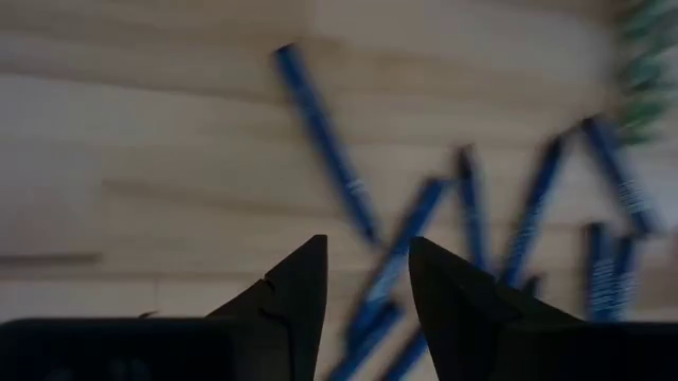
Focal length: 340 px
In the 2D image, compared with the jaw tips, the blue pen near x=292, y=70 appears higher.
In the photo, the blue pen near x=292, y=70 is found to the left of the gripper.
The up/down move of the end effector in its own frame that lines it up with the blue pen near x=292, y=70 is 5.5 centimetres up.
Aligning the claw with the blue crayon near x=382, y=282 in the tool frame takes 0.8 centimetres right and 3.4 centimetres down.
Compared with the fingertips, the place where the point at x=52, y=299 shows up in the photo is lower.
